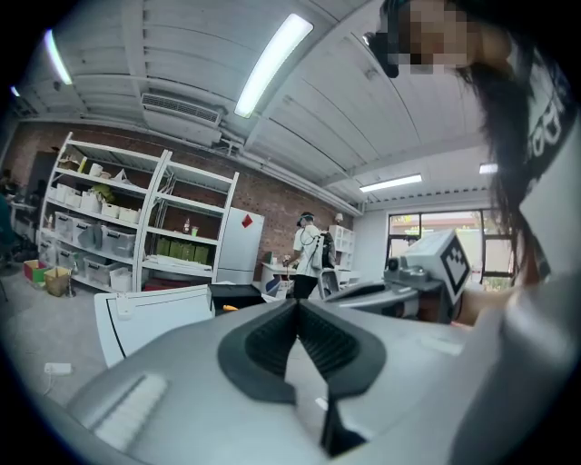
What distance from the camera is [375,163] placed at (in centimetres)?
215.1

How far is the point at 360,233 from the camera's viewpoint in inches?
166.45

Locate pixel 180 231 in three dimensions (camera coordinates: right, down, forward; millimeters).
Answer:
(-1830, -19, 1860)

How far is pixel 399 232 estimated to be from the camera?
348.7 cm

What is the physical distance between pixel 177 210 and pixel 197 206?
724 mm

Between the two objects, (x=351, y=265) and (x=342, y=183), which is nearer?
(x=342, y=183)

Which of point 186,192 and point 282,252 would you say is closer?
point 186,192

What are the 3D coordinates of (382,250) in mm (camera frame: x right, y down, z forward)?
(2663, 532, 3634)

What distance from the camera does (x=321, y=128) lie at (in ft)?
5.788

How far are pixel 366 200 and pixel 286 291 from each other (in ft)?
11.556

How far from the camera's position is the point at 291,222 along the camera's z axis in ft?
10.209

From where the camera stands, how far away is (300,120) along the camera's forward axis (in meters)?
1.669

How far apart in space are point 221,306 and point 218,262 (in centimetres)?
128.8

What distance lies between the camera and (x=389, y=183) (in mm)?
2171

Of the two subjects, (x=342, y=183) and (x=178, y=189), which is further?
(x=342, y=183)

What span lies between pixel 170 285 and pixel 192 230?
35.37 inches

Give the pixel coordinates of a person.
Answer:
(309, 254)

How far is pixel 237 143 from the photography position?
77.39 inches
